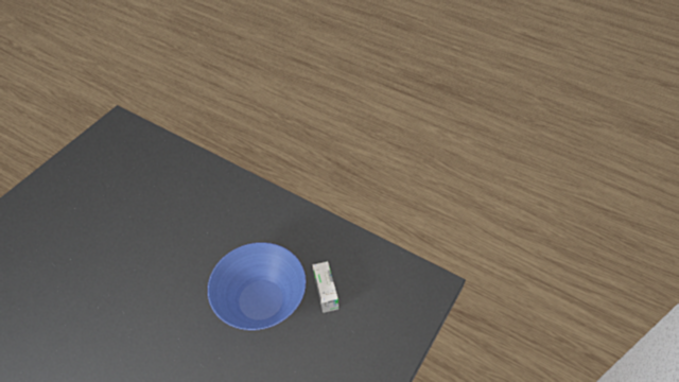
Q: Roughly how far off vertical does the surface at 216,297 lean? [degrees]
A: 35
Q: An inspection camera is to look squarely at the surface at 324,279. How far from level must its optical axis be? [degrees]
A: 89
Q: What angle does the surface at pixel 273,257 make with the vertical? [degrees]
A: 36
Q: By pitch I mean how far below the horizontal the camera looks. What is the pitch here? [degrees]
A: 52
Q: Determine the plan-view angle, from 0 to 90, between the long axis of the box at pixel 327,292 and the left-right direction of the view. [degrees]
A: 76
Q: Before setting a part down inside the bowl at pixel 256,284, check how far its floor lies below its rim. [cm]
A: 5
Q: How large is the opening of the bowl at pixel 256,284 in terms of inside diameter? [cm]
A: 14
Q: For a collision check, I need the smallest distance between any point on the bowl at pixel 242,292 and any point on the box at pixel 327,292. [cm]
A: 3
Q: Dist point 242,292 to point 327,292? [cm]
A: 14
